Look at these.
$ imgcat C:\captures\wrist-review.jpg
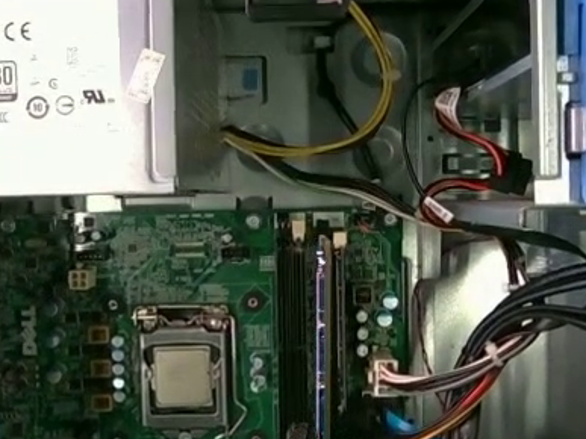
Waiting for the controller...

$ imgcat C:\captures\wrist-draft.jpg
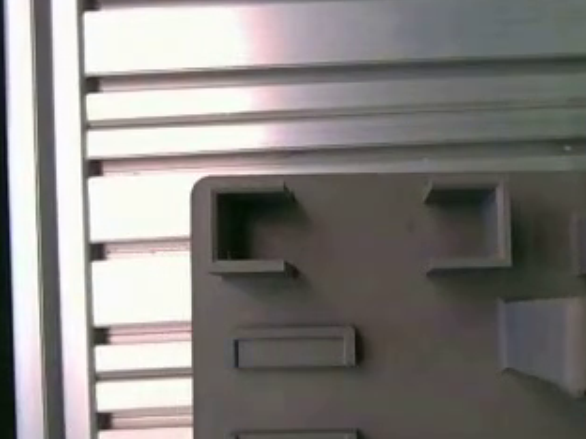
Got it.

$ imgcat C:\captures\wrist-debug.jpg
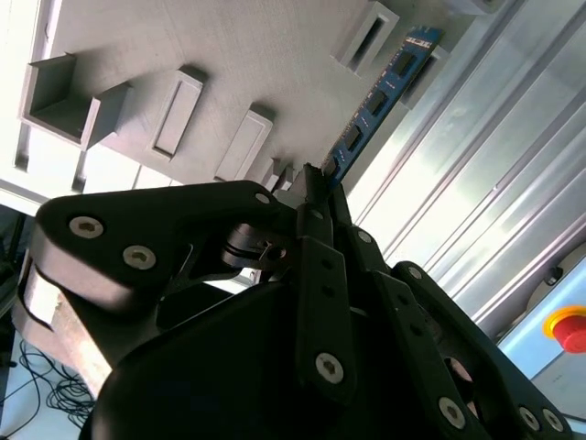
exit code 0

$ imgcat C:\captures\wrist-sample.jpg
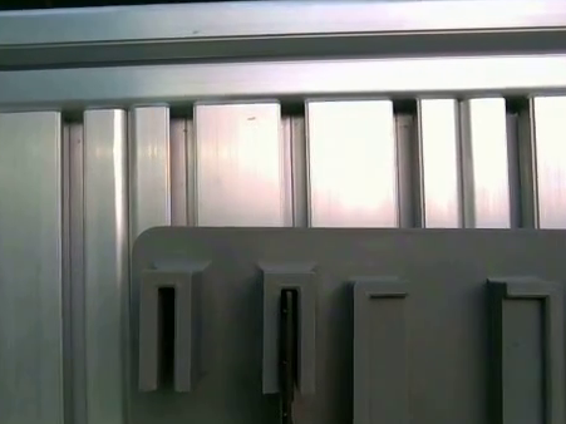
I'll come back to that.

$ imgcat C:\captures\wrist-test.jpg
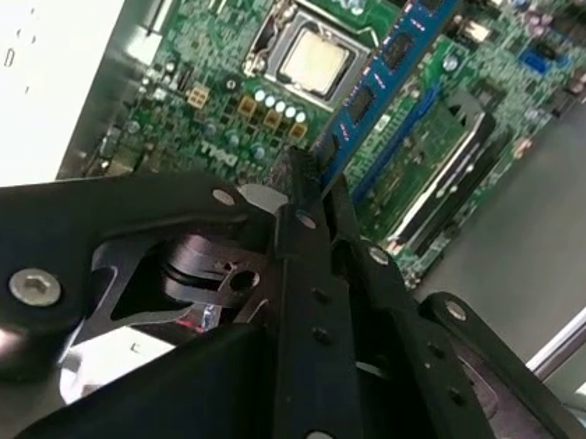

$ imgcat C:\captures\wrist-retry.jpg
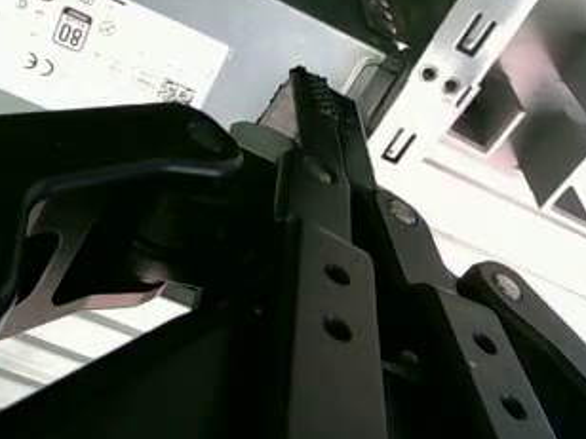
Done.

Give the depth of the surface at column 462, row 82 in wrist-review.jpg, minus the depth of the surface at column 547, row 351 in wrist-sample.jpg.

98 millimetres

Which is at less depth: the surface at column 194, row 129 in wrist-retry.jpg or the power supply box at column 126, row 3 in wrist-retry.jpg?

the surface at column 194, row 129 in wrist-retry.jpg

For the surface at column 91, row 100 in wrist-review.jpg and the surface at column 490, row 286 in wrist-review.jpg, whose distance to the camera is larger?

the surface at column 490, row 286 in wrist-review.jpg

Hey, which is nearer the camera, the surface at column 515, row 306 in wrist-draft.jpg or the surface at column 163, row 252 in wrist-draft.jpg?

the surface at column 515, row 306 in wrist-draft.jpg

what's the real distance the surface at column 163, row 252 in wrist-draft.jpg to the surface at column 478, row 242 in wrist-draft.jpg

147 millimetres

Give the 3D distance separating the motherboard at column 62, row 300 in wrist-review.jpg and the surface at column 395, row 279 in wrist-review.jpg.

178 millimetres

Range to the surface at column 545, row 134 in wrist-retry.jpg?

396 millimetres

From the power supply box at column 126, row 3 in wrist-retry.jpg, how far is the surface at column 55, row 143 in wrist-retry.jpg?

115 millimetres

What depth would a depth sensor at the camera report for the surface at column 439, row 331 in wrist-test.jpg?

104 millimetres

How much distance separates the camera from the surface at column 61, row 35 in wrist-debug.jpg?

210 millimetres

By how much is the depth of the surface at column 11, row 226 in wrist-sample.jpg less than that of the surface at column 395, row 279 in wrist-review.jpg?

151 millimetres

